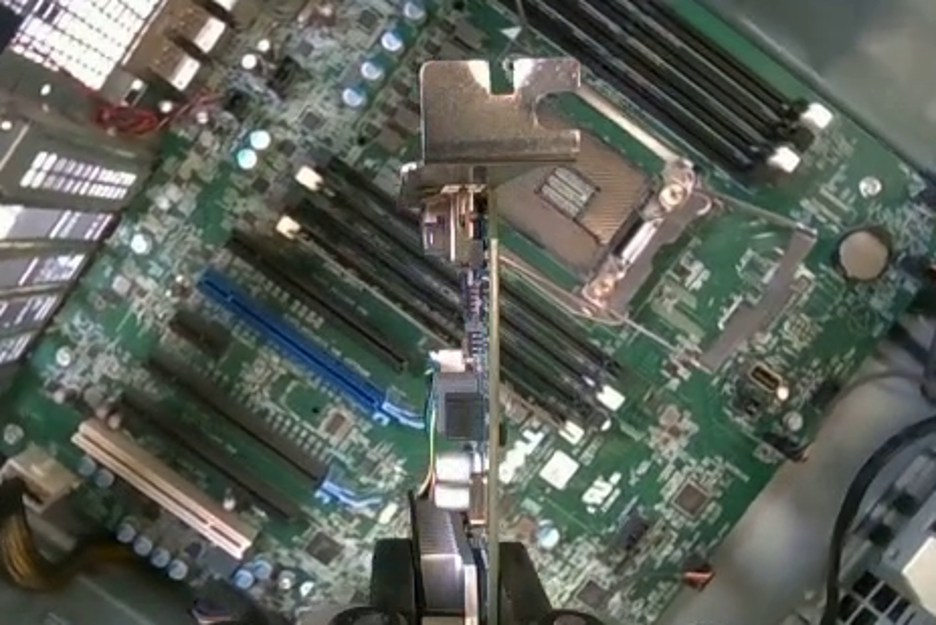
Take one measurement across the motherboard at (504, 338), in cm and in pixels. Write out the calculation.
True span ≈ 28.7 cm
Edge pixels: (178, 107), (744, 508)
Span in pixels = √((744 - 178)² + (508 - 107)²) = 694 px
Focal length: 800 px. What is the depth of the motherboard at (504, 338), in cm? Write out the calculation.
Depth = focal length × true span / span in pixels = 800 × 28.7 / 694 = 33.1 cm
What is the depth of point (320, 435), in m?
0.34
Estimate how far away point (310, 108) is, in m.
0.32
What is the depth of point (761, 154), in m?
0.31
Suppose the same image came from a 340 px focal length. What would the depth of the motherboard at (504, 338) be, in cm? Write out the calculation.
Depth = focal length × true span / span in pixels = 340 × 28.7 / 694 = 14.1 cm
